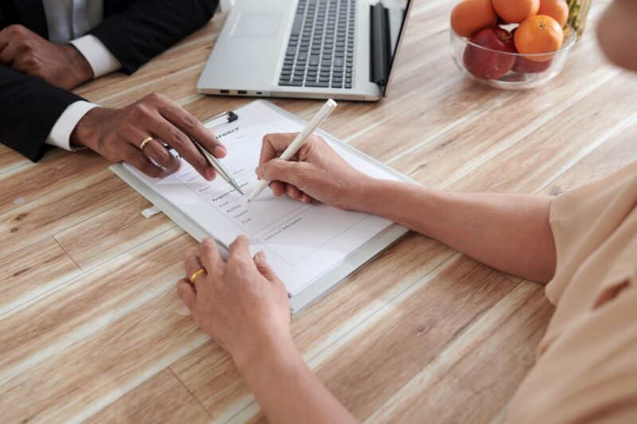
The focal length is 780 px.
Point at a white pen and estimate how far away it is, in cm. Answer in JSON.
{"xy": [298, 141], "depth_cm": 87.5}
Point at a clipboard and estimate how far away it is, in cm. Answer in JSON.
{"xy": [330, 274], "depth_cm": 80.5}
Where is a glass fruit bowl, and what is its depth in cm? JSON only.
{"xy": [509, 63], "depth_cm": 106.1}
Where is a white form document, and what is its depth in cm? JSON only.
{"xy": [269, 214], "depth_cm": 87.1}
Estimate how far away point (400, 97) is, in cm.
108.7
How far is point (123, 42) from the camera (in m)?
1.118
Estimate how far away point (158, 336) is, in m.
0.759
